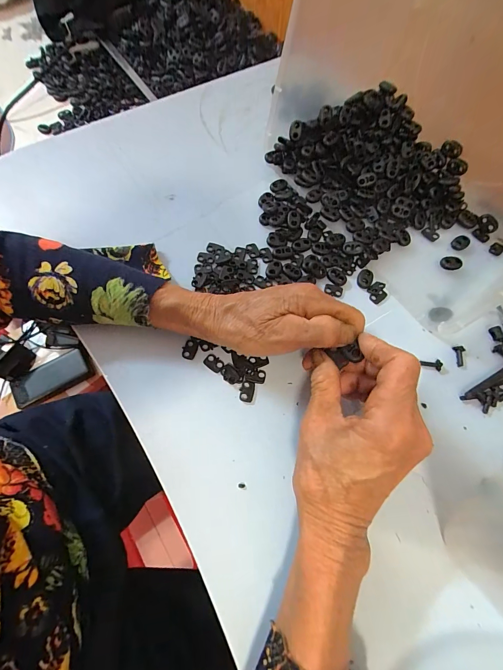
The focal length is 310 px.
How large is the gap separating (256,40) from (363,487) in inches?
25.70

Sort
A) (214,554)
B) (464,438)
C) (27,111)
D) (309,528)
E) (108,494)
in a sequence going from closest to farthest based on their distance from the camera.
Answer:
(309,528) < (214,554) < (464,438) < (108,494) < (27,111)

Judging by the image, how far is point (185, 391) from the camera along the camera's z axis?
0.274 metres

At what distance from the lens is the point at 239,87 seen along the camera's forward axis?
44.4 cm

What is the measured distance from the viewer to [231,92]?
437mm

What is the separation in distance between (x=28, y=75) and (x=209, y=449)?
0.740 metres

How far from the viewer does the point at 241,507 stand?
241mm

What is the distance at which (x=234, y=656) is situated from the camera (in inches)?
7.98

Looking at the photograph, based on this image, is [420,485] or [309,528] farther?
[420,485]

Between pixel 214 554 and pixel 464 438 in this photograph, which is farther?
pixel 464 438

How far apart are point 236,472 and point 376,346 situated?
0.481ft

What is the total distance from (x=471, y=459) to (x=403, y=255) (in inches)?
7.96

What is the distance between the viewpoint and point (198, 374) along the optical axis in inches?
11.05

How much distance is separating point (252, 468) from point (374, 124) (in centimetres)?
39.6

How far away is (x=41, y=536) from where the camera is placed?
29.9 cm

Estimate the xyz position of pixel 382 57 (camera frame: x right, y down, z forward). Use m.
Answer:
(0.171, -0.364, 0.407)

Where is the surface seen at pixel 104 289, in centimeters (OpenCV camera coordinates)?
(-11.9, -3.7, 25.3)

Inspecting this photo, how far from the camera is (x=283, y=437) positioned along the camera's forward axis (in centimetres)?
25.9

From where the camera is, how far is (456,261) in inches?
12.70

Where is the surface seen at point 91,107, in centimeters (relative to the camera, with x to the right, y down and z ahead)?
(-26.6, -37.8, 51.6)

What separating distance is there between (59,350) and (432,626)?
31.12 inches

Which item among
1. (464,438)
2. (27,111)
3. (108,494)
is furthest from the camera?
(27,111)

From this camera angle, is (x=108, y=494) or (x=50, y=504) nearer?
(x=50, y=504)
